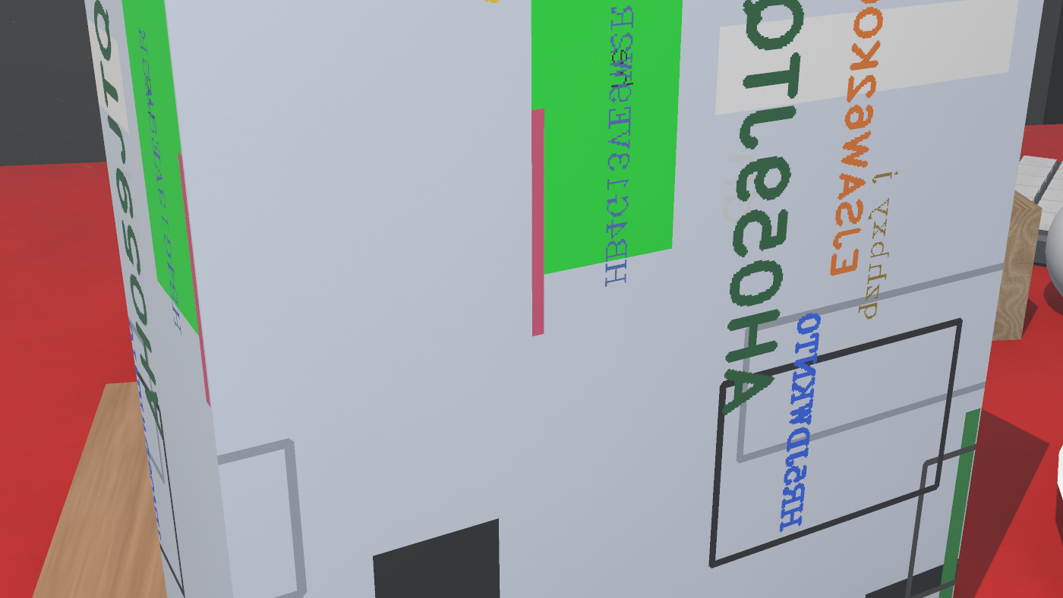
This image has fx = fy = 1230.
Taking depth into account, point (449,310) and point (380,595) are 5.1cm apart.
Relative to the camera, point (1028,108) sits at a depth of 103.8cm.
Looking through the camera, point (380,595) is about 20.4cm away.
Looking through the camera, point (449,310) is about 19.2cm away.
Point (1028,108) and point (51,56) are 78.6cm apart.
